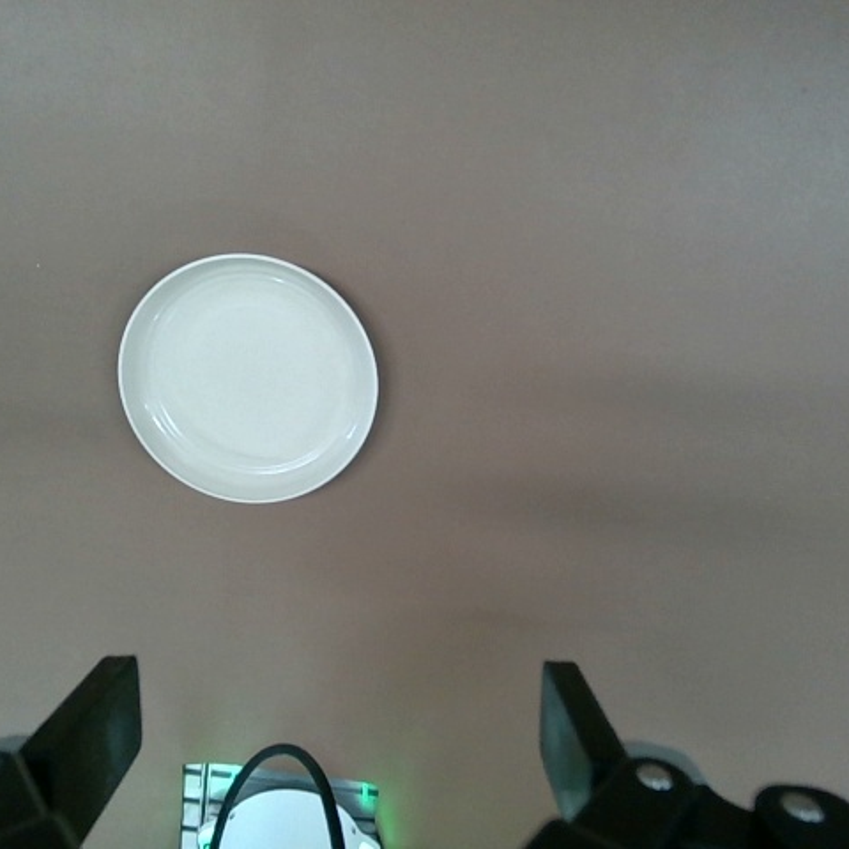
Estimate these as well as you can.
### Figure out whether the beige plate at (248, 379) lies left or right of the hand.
Left

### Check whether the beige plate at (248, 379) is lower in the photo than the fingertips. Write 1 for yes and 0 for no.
0

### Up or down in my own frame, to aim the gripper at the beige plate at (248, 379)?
Up

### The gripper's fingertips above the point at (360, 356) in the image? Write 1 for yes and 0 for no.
0

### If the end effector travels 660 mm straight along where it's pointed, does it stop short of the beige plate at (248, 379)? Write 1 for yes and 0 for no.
0

